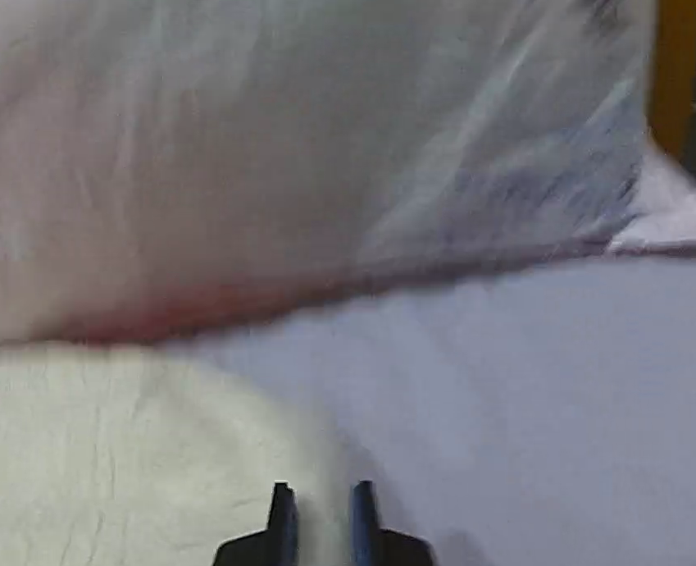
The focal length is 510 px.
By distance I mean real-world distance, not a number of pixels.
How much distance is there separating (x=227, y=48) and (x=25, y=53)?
0.07 m

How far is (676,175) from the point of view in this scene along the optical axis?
0.26m

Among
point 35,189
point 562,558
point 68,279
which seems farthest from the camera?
point 68,279

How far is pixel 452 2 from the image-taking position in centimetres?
15.7

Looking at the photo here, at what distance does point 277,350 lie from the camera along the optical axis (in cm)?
22.9

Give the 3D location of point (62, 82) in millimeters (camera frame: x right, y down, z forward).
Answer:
(-98, -76, 148)

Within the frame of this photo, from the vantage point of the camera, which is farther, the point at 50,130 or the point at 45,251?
the point at 45,251

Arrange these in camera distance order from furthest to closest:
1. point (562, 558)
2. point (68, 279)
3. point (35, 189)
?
1. point (68, 279)
2. point (35, 189)
3. point (562, 558)

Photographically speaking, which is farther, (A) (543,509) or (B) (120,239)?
(B) (120,239)

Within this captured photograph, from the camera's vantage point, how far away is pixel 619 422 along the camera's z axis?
17.4cm

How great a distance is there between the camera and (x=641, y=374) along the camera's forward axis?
18.9cm

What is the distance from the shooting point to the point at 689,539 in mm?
131

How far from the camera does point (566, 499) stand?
154mm

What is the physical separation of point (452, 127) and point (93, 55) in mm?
133

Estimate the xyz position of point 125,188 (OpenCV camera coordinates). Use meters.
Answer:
(-0.082, -0.038, 0.175)

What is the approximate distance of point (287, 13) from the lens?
0.15 m

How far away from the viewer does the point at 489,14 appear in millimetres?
161

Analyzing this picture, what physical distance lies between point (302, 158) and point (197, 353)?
0.11 meters

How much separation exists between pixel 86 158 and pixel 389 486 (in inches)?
6.49

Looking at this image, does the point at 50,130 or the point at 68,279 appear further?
the point at 68,279

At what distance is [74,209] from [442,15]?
15.4 centimetres

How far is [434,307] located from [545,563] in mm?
127

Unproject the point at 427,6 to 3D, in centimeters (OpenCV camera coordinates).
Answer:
(2.8, -9.8, 15.6)
